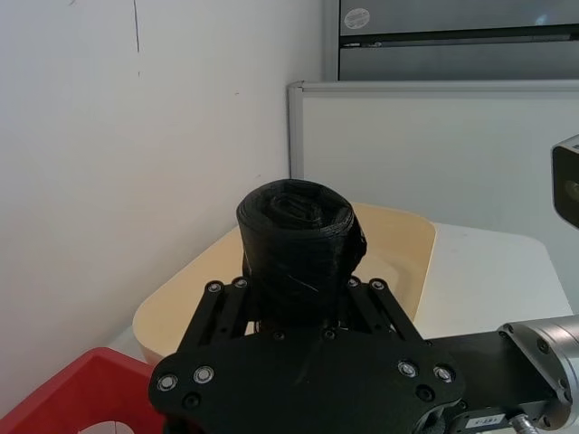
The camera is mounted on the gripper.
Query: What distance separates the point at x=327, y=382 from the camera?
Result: 109mm.
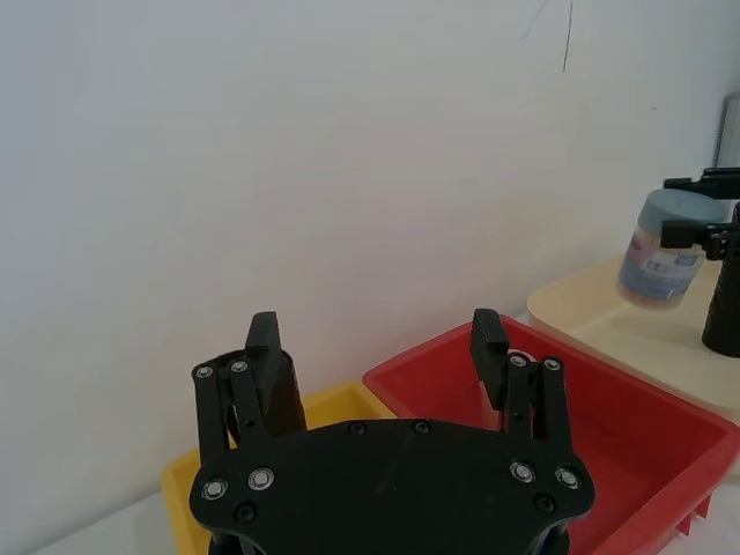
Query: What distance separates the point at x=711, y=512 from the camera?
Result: 361mm.
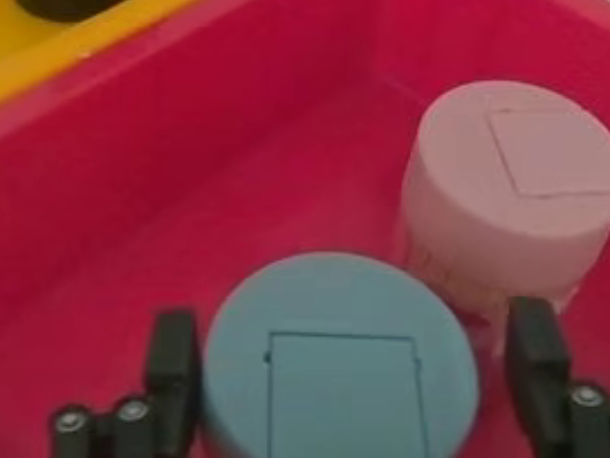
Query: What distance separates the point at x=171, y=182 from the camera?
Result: 266mm.
